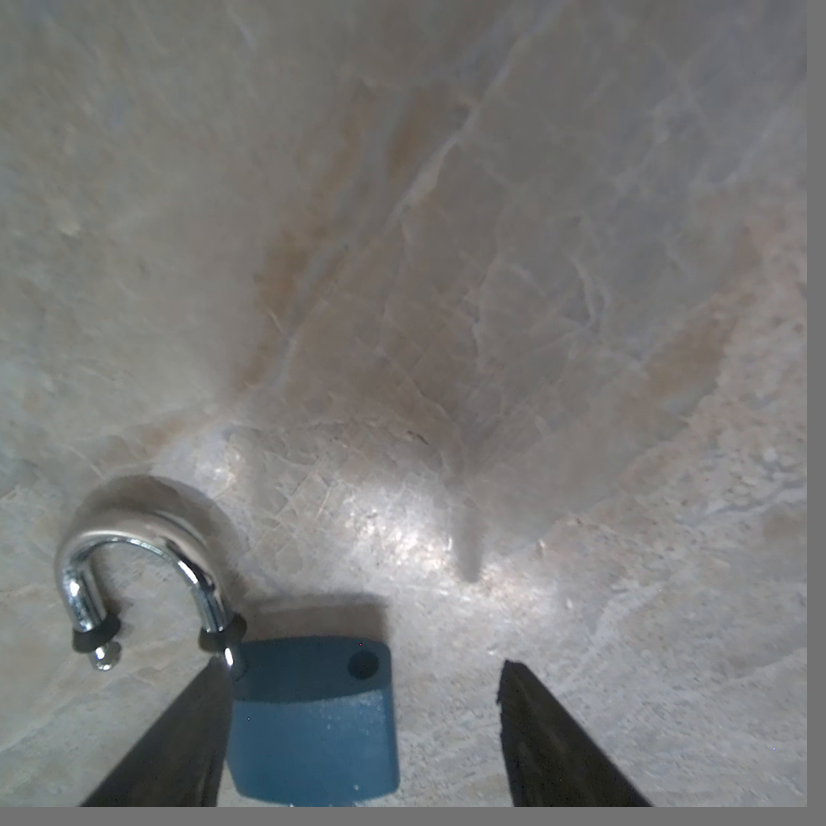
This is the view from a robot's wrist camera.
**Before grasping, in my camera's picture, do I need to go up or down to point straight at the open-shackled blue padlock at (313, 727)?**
down

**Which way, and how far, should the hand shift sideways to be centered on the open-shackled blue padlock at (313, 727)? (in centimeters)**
left by 1.1

